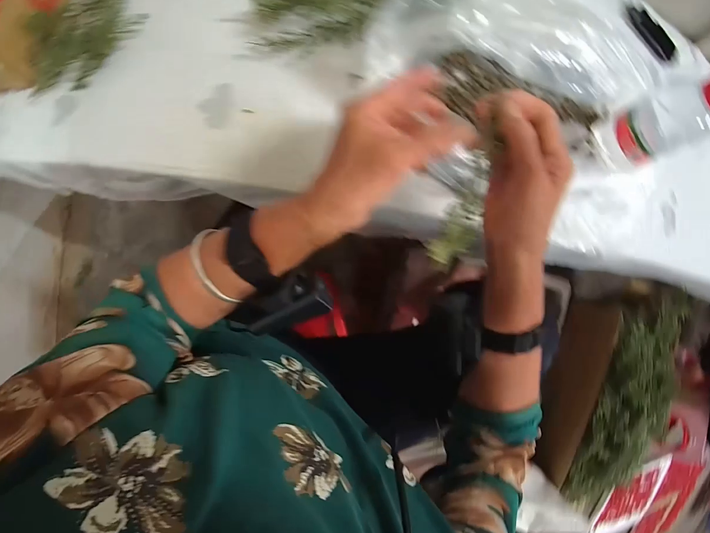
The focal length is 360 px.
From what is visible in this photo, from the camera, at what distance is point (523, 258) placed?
0.247 metres

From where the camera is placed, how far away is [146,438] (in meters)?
0.145

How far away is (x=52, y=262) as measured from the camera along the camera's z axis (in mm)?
974

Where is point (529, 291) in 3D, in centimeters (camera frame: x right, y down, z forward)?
(13.9, 2.1, 26.1)

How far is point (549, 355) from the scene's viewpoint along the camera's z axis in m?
0.817

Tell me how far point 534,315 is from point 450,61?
26.9 centimetres

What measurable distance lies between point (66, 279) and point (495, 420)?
1399 millimetres

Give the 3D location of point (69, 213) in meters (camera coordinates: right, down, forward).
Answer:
(-1.028, -0.180, 1.002)

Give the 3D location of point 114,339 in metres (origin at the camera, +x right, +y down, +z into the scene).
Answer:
(-0.169, 0.056, 0.213)

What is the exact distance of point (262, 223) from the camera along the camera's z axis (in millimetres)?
254

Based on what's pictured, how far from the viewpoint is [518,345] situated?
0.923 feet

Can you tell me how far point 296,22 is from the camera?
32.4cm

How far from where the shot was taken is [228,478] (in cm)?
15.9

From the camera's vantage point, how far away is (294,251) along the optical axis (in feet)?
0.882

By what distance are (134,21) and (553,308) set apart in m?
0.991
